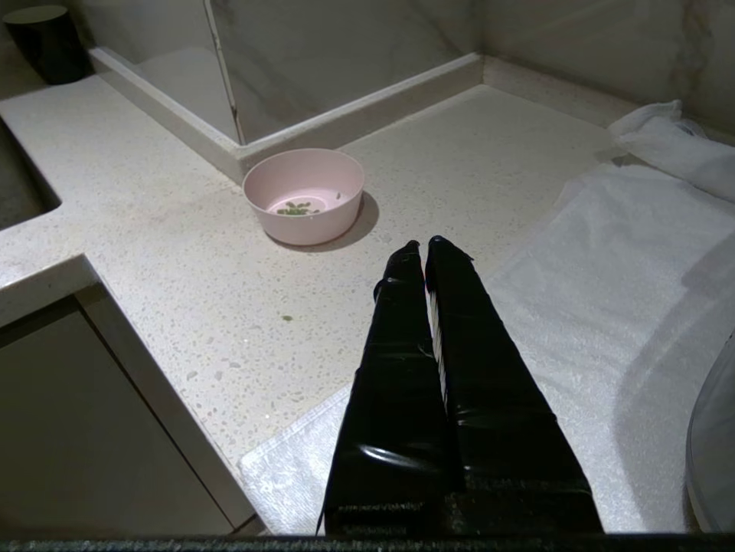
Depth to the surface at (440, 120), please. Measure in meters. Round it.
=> 0.66 meters
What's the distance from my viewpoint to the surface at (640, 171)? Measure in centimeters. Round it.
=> 51 centimeters
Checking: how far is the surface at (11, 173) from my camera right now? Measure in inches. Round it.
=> 33 inches
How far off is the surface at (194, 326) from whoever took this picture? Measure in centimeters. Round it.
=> 42 centimeters
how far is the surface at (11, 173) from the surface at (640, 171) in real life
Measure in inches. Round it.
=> 37 inches
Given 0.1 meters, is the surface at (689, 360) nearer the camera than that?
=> No
